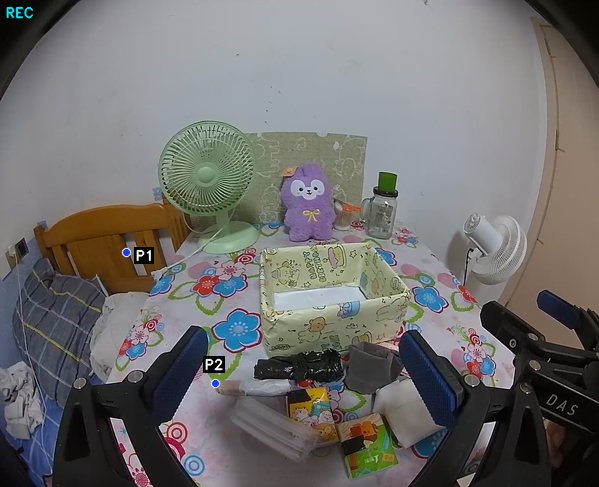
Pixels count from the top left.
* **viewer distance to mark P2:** 25.5 cm
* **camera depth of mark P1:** 69.6 cm
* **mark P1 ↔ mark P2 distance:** 74.1 cm
